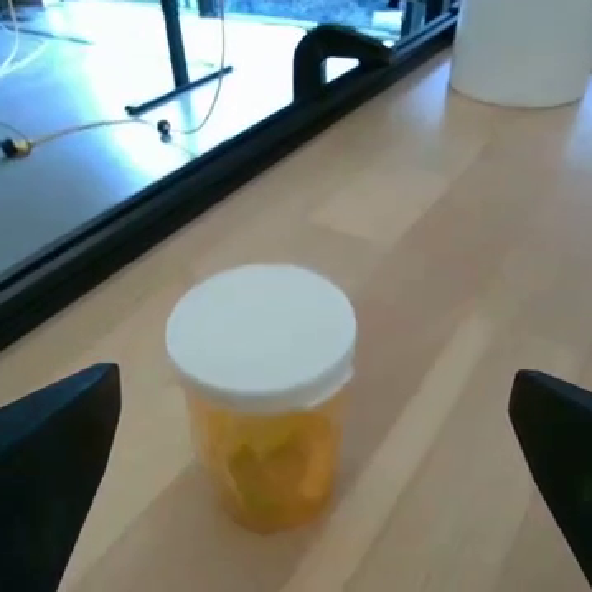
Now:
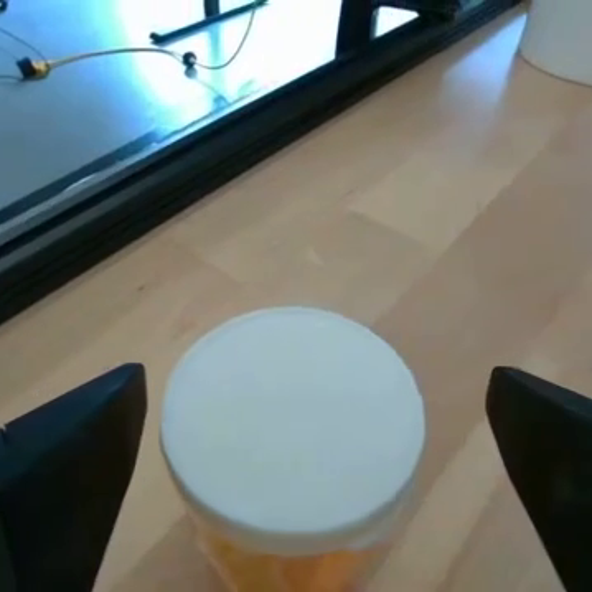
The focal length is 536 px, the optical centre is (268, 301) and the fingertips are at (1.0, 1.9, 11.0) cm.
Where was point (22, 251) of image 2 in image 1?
[18, 285]
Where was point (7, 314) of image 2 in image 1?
[14, 336]
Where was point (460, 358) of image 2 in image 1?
[412, 322]
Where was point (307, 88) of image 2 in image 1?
[268, 128]
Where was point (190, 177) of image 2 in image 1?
[170, 209]
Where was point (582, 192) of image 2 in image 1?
[508, 191]
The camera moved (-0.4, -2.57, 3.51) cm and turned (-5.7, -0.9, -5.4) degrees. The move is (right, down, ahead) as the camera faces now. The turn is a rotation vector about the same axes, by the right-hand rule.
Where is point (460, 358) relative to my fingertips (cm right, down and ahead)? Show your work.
In image 1: (412, 322)
Lens distortion: small
Without the rotation = (412, 322) rotated by (5.7, 0.9, 5.4) degrees = (421, 283)
Shift in y = 283 − 358 = -75 px
Pixels from centre = 283 − 301 = -18 px
Depth = (focal length × move down − pixels from centre × move ahead) ÷ shift = (536 × (-2.57) − (-18) × 3.51) ÷ (-75) = (-1377.52 − (-63.18)) ÷ (-75) = -1314.34 ÷ (-75) = 17.5 cm
Right of the camera = (x − centre x) × depth ÷ focal length = (460 − 268) × 17.5 ÷ 536 = 6.3 cm
Down from the camera = (y − centre y) × depth ÷ focal length = (358 − 301) × 17.5 ÷ 536 = 1.9 cm
From the fingertips = (right, down, depth) − fingertips = (6.3, 1.9, 17.5) − (1.0, 1.9, 11.0) = (5.3, 0.0, 6.5) cm
Between the fingers? no
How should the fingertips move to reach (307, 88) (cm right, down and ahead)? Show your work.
In image 1: (268, 128)
Lens distortion: small
Without the rotation = (268, 128) rotated by (5.7, 0.9, 5.4) degrees = (296, 68)
Shift in y = 68 − 88 = -20 px
Pixels from centre = 68 − 301 = -233 px
Depth = (focal length × move down − pixels from centre × move ahead) ÷ shift = (536 × (-2.57) − (-233) × 3.51) ÷ (-20) = (-1377.52 − (-817.83)) ÷ (-20) = -559.69 ÷ (-20) = 28.0 cm
Right of the camera = (x − centre x) × depth ÷ focal length = (307 − 268) × 28.0 ÷ 536 = 2.0 cm
Down from the camera = (y − centre y) × depth ÷ focal length = (88 − 301) × 28.0 ÷ 536 = -11.1 cm
From the fingertips = (right, down, depth) − fingertips = (2.0, -11.1, 28.0) − (1.0, 1.9, 11.0) = (1.0, -13.0, 17.0) cm
Between the fingers? no
